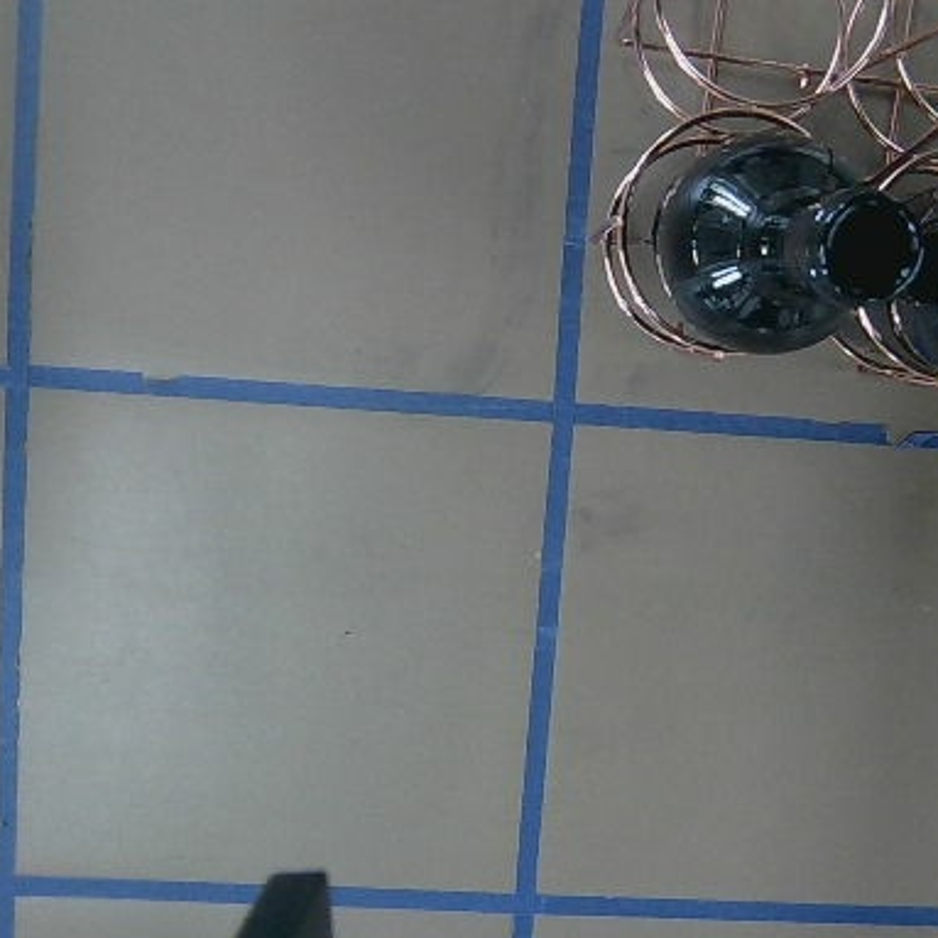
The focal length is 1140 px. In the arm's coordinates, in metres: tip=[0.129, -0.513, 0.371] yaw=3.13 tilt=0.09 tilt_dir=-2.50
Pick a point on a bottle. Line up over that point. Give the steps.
Bottle: at (772, 238)
Where the gripper would land: (554, 551)
Error right in the image ≈ 0.058 m
Error up in the image ≈ 0.115 m
Image right, in the arm's axes = (cos(yaw), sin(yaw)) = (cos(3.13), sin(3.13)) = (-1.000, 0.012)
Image up, in the arm's axes = (-sin(yaw), cos(yaw)) = (-0.012, -1.000)
Move = error right × image right + error up × image up = 0.058 × (-1.000, 0.012) + 0.115 × (-0.012, -1.000) = (-0.059, -0.114) m
Target = tip + move = (0.129, -0.513) + (-0.059, -0.114) = (0.070, -0.627) m
Length of the move = √((-0.059)² + (-0.114)²) = 0.128 m
Lined up before the move (within 0.02 m)? 0.128 ≥ 0.02, so no
